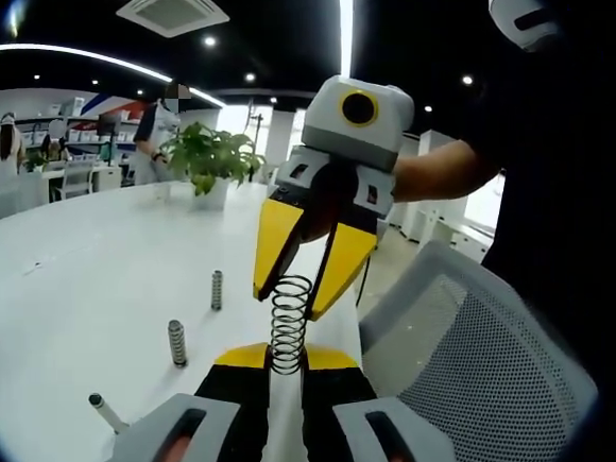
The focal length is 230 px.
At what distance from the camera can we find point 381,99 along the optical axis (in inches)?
5.36

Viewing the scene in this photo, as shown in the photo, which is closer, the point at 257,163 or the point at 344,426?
the point at 344,426

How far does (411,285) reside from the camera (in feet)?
0.95

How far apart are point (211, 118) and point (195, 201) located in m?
5.28

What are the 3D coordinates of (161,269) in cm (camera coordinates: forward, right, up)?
(33.0, -25.4, -6.5)

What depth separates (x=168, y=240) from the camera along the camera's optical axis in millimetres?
447

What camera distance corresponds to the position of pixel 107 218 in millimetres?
483

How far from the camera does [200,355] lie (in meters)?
0.19

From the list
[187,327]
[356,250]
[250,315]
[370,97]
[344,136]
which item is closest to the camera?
[356,250]

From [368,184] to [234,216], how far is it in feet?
2.22

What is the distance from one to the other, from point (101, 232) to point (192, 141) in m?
0.46

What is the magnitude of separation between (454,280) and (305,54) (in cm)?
401.4

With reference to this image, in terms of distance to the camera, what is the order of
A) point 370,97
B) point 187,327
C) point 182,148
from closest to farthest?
point 370,97 → point 187,327 → point 182,148

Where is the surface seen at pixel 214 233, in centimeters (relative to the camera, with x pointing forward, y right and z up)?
(55.6, -24.6, -0.4)

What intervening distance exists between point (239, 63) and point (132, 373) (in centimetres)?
471.0

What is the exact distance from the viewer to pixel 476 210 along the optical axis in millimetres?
3662

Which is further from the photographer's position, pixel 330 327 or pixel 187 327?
pixel 330 327

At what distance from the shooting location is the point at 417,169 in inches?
10.84

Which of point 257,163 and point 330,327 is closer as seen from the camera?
point 330,327

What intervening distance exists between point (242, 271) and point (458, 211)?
482.4 cm

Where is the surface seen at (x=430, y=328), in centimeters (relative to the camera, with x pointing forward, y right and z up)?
(23.0, 15.4, -11.8)

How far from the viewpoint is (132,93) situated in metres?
3.22

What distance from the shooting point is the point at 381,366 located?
0.841 ft
